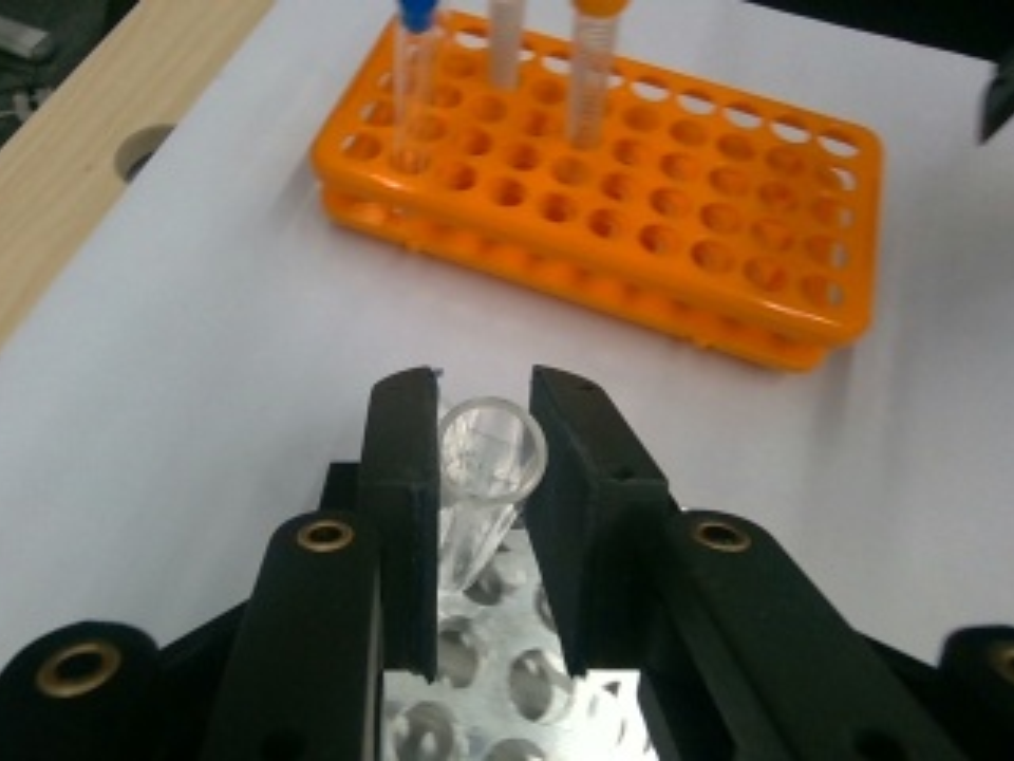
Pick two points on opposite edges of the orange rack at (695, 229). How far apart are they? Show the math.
Physical span ≈ 24.0 cm
Opposite edges: (336, 105), (871, 262)
Apparent span = sqrt((871 - 336)^2 + (262 - 105)^2) = 558 px
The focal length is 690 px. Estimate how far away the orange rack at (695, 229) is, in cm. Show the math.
Distance from the camera = focal length * physical span / apparent span = 690 * 24.0 / 558 = 29.7 cm
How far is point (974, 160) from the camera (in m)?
0.376
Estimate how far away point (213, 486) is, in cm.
28.1
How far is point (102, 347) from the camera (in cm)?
30.8
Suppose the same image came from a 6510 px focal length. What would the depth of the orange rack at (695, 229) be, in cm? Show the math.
Distance from the camera = focal length * physical span / apparent span = 6510 * 24.0 / 558 = 280.0 cm
